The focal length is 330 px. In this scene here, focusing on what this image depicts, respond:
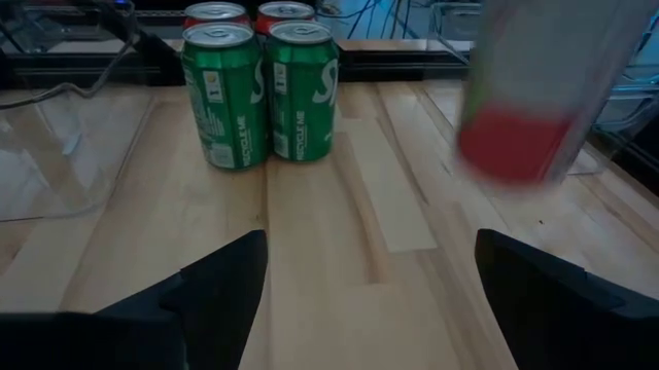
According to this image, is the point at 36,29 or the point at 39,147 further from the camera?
the point at 36,29

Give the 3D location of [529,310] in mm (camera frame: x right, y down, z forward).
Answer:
(46, 29, 78)

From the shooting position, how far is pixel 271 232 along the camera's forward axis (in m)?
0.274

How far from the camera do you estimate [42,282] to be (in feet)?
0.752

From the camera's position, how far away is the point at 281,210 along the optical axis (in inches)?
11.55

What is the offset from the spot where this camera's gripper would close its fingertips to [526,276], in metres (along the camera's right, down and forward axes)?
(0.036, 0.003, -0.030)

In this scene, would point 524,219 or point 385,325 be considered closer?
point 385,325

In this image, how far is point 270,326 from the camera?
21.6cm

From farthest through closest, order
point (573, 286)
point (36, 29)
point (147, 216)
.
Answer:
point (36, 29) → point (147, 216) → point (573, 286)

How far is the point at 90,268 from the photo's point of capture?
0.786 ft

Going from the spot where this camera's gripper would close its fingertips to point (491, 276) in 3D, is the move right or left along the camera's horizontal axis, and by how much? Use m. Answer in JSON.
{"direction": "right", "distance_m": 0.034}

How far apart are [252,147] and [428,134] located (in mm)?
210

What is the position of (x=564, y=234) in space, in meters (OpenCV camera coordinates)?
(0.202, 0.042, 0.288)

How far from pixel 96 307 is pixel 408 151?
0.307 m

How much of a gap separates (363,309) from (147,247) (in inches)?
6.70

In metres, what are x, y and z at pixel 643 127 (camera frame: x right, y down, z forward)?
(0.337, -0.064, 0.359)

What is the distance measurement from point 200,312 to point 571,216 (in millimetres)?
345

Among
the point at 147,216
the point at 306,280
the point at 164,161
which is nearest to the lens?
the point at 306,280

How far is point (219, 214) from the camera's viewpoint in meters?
0.285

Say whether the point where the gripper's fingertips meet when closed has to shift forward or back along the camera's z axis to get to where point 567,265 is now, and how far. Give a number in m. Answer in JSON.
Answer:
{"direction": "back", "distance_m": 0.031}

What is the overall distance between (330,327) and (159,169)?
0.227 m

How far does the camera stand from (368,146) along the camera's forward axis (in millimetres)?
372

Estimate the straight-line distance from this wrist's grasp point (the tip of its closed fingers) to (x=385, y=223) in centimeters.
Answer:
18.2

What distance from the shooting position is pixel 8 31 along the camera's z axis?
402mm

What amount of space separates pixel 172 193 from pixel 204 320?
0.263 meters

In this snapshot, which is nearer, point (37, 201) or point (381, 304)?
point (381, 304)

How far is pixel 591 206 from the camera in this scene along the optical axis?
1.044ft
